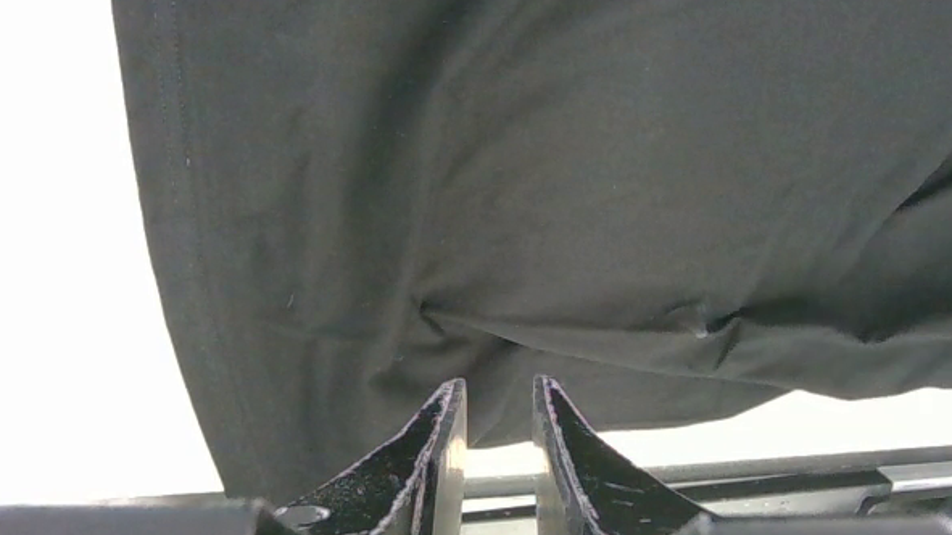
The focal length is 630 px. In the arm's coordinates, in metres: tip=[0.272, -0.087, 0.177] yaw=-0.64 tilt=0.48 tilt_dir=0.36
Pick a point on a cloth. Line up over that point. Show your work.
Cloth: at (678, 170)
Spot straight below the gripper: (401, 193)
Gap right in the image ≈ 0.143 m
Gap up in the image ≈ 0.000 m
Image right, in the arm's axes = (cos(yaw), sin(yaw)) = (cos(-0.64), sin(-0.64)) = (0.802, -0.597)
Image up, in the arm's axes = (-sin(yaw), cos(yaw)) = (0.597, 0.802)
Move = gap right × image right + gap up × image up = 0.143 × (0.802, -0.597) + 0.000 × (0.597, 0.802) = (0.115, -0.085) m
Goal = tip + move = (0.272, -0.087) + (0.115, -0.085) = (0.387, -0.172) m
Length of the move = √(0.115² + (-0.085)²) = 0.143 m
Lined up before moving (within 0.02 m)? 0.143 ≥ 0.02, so no
